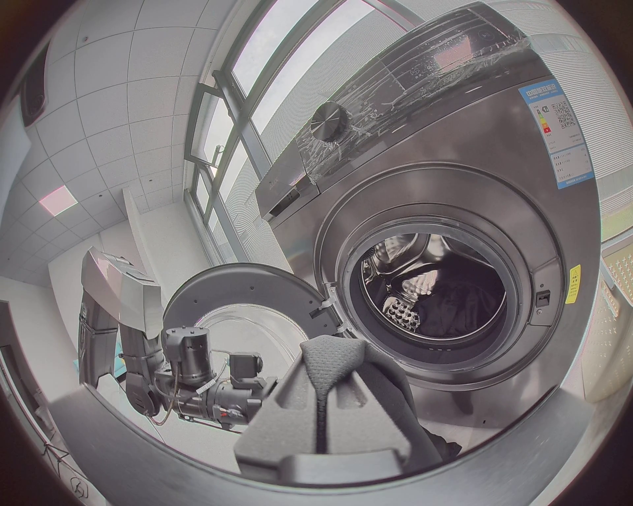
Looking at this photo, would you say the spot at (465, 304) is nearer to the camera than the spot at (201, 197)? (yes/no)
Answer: Yes
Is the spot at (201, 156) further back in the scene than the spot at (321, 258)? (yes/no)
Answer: Yes
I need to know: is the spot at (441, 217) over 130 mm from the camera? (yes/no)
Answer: Yes
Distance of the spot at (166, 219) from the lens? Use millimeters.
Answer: 2850
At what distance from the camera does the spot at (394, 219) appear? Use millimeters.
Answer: 229
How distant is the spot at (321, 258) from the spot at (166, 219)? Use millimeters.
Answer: 4099
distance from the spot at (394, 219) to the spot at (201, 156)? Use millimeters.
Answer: 3198
